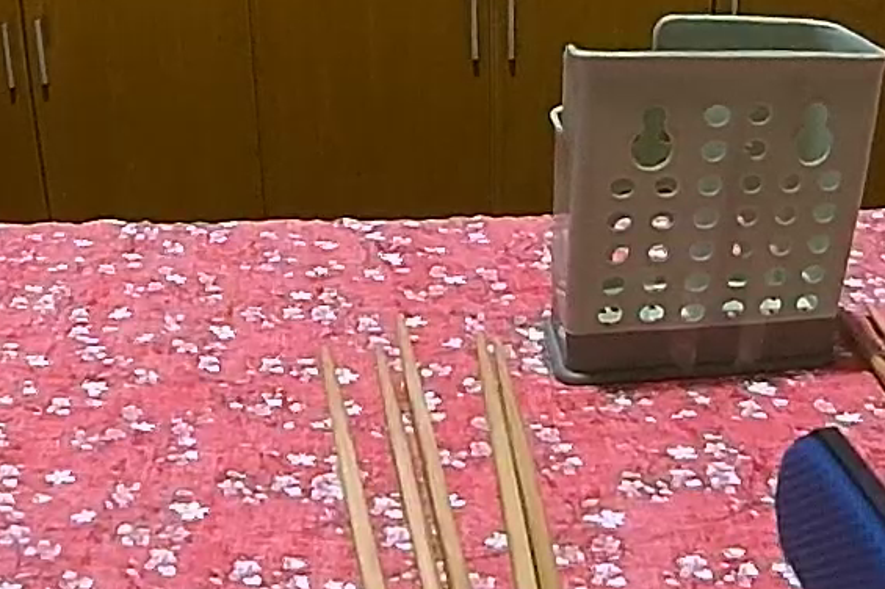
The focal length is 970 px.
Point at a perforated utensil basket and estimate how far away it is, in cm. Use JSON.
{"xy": [704, 155], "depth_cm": 36.7}
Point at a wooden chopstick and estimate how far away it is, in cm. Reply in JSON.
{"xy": [348, 467], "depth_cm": 34.9}
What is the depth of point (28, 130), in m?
1.567
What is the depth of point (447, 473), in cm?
35.0
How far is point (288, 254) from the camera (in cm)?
53.1
